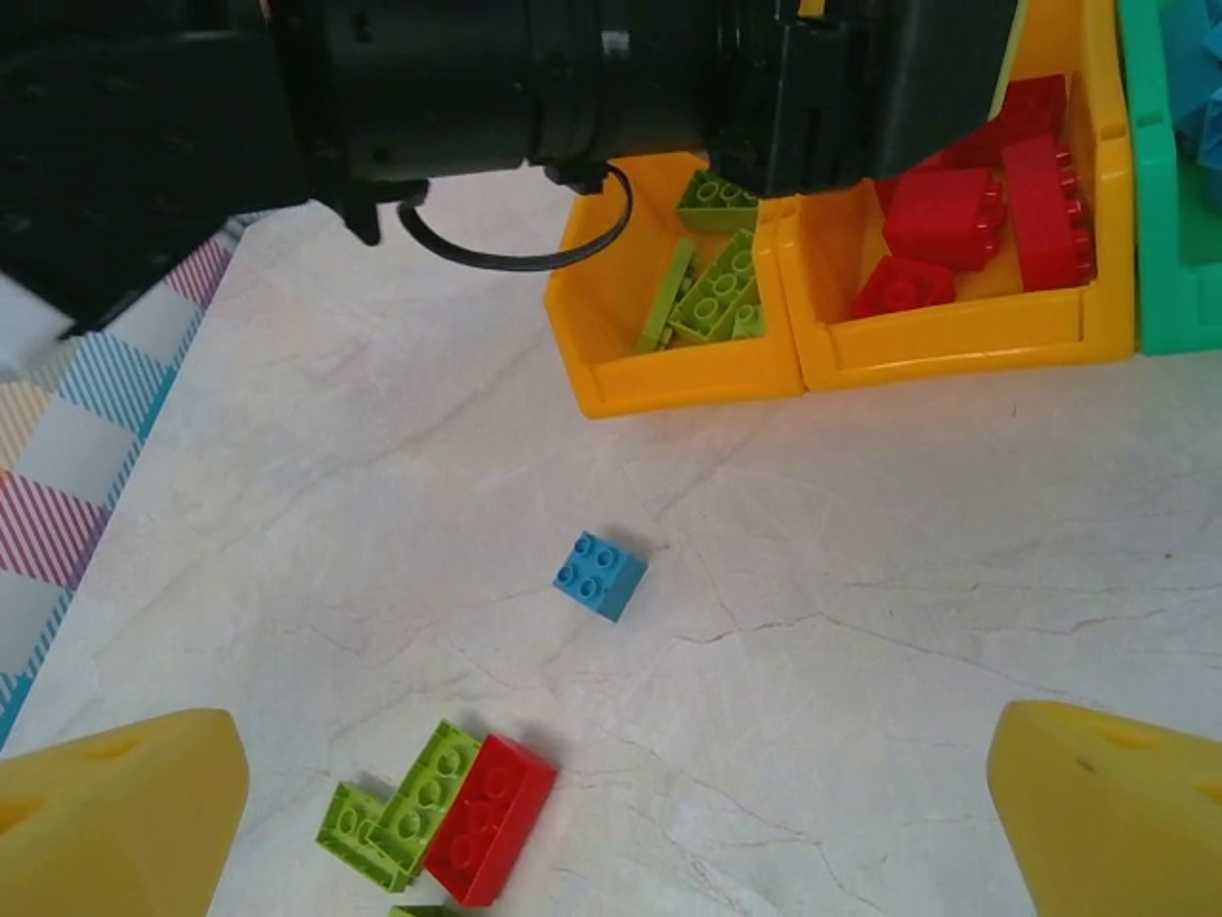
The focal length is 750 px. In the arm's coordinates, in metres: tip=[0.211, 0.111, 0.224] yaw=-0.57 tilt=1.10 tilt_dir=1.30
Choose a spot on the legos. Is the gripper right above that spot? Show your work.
Legos: pixel (598, 574)
Where the gripper would land: (937, 857)
Offset right in the picture ~ -0.122 m
Offset up in the picture ~ 0.125 m
Picture right, in the arm's axes = (cos(yaw), sin(yaw)) = (cos(-0.57), sin(-0.57)) = (0.842, -0.540)
Picture up, in the arm's axes = (-sin(yaw), cos(yaw)) = (0.540, 0.842)
Move = offset right * picture right + offset up * picture up = -0.122 * (0.842, -0.540) + 0.125 * (0.540, 0.842) = (-0.035, 0.171) m
Goal = tip + move = (0.211, 0.111) + (-0.035, 0.171) = (0.176, 0.282) m
Length of the move = sqrt((-0.035)**2 + 0.171**2) = 0.175 m
Lined up (within 0.02 m)? 0.175 >= 0.02, so no
